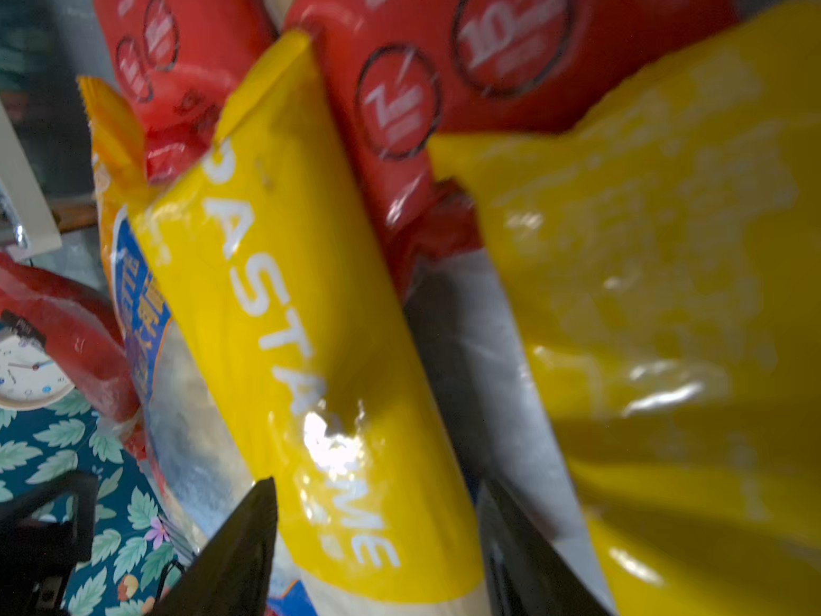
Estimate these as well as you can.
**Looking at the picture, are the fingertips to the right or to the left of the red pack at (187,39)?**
Right

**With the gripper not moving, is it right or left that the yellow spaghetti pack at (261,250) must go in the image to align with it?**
Right

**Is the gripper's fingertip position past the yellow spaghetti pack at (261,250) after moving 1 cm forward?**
Nope

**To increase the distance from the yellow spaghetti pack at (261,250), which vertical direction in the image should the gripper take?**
Down

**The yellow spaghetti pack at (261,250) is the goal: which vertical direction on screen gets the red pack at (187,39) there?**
Down

